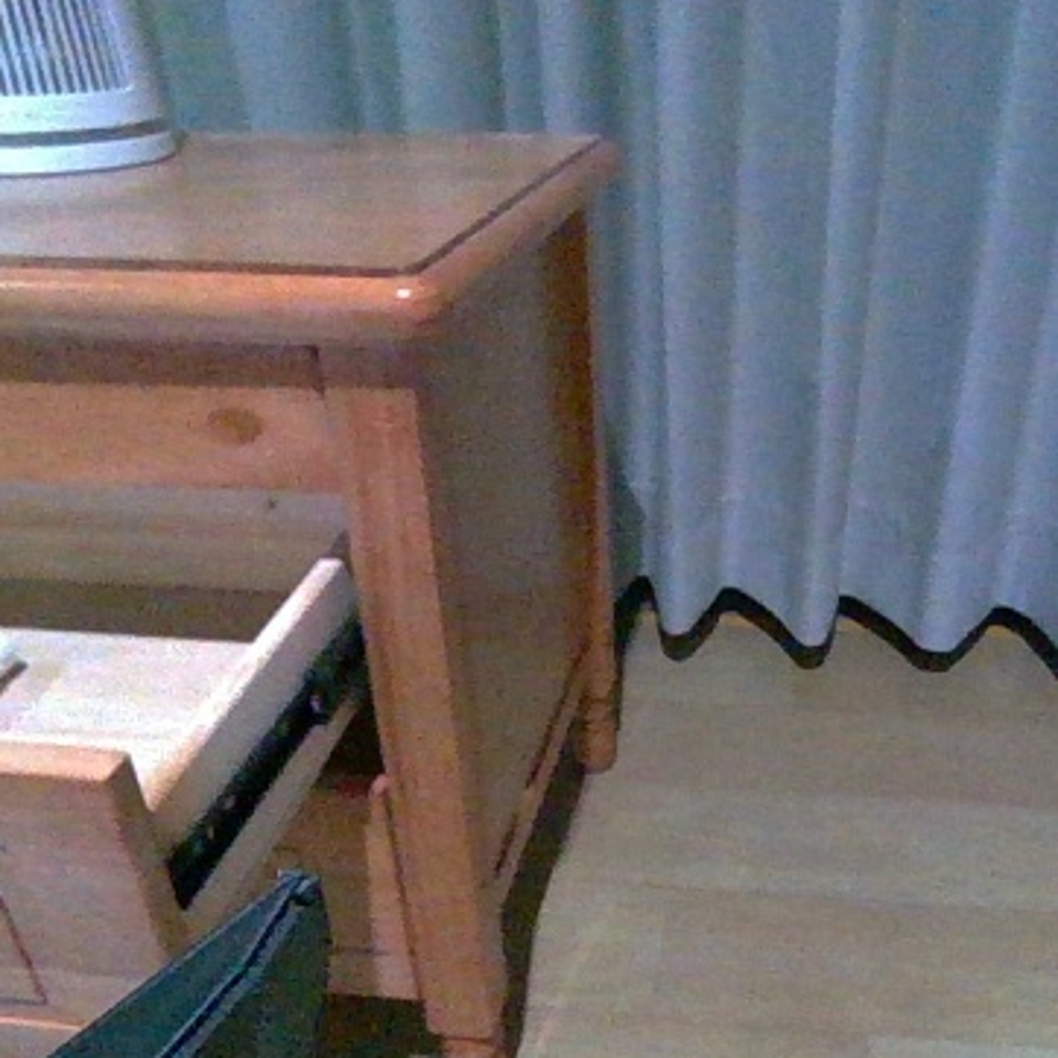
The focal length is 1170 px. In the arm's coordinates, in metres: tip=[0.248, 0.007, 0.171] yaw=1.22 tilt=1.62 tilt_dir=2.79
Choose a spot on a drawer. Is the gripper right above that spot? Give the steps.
Drawer: at (27, 854)
Where the gripper would land: below the picture
Gap right in the picture ≈ -0.217 m
Gap up in the picture ≈ 0.203 m
Picture right, in the arm's axes = (cos(yaw), sin(yaw)) = (cos(1.22), sin(1.22)) = (0.344, 0.939)
Picture up, in the arm's axes = (-sin(yaw), cos(yaw)) = (-0.939, 0.344)
Move = gap right × picture right + gap up × picture up = -0.217 × (0.344, 0.939) + 0.203 × (-0.939, 0.344) = (-0.265, -0.134) m
Goal = tip + move = (0.248, 0.007) + (-0.265, -0.134) = (-0.017, -0.127) m
Distance to move = √((-0.265)² + (-0.134)²) = 0.297 m
Lined up (within 0.02 m)? 0.297 ≥ 0.02, so no
